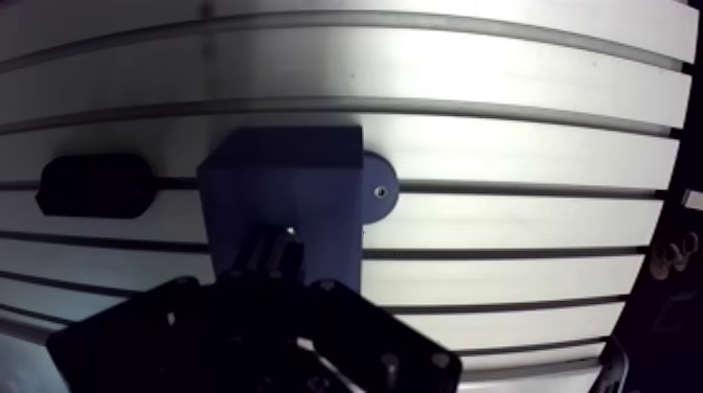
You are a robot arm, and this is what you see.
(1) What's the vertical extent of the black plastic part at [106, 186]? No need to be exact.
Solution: 2 cm
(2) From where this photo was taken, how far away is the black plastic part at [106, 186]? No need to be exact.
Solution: 23 cm
